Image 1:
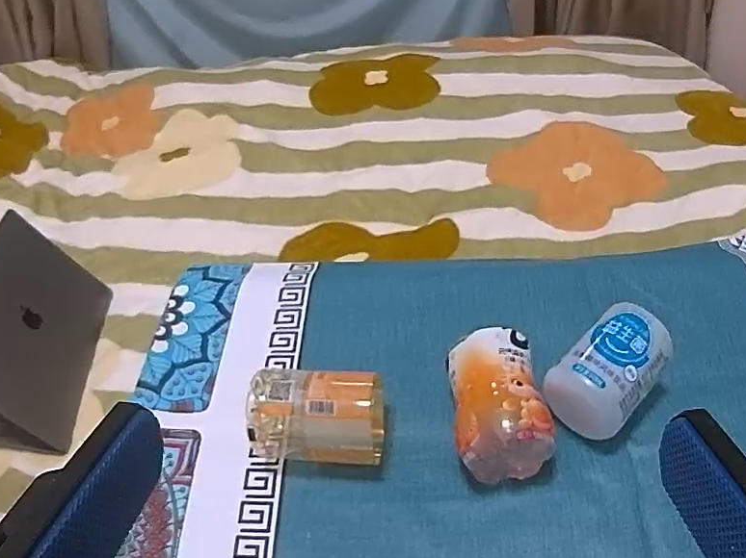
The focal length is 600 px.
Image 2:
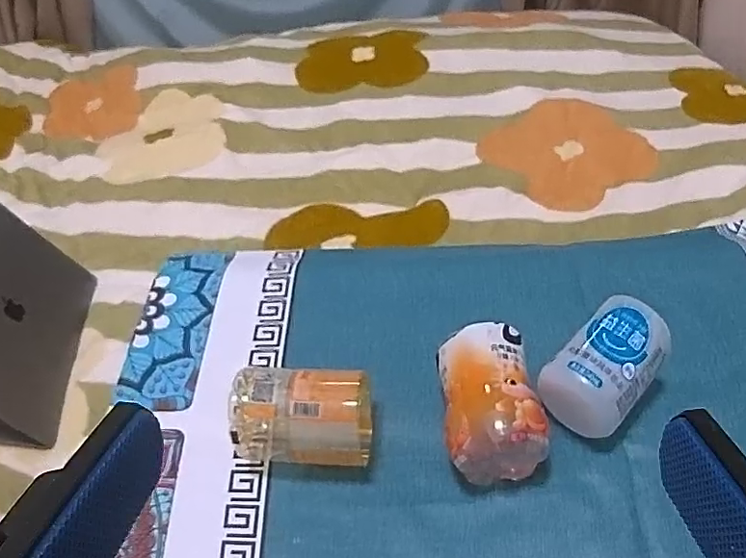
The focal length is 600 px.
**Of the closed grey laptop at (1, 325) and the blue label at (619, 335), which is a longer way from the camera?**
That would be the closed grey laptop.

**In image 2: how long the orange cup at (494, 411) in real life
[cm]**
Maybe 9.7 cm.

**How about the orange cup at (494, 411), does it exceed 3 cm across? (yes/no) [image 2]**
yes

